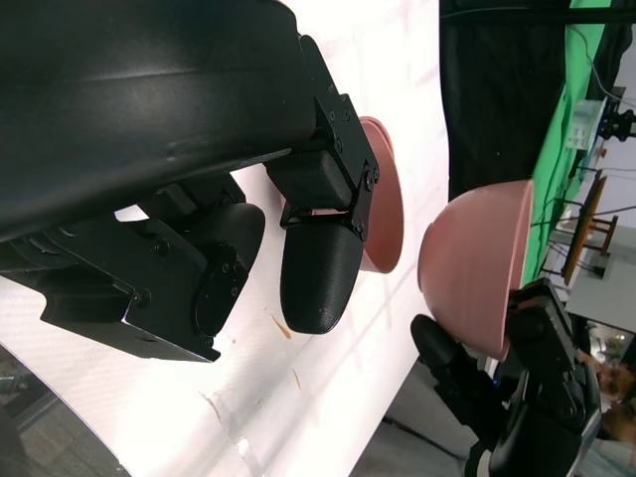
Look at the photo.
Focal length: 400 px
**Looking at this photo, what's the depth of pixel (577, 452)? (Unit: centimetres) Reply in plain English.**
About 19.9 centimeters.

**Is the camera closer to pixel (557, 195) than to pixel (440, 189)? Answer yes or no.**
no

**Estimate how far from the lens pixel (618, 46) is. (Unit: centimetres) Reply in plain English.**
I'd say 97.9 centimeters.

